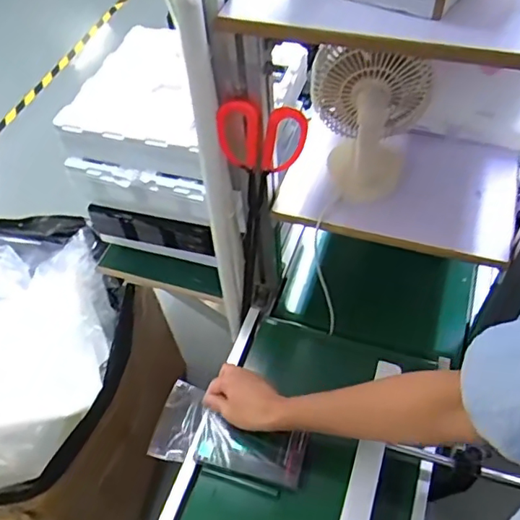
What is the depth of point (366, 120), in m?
0.67
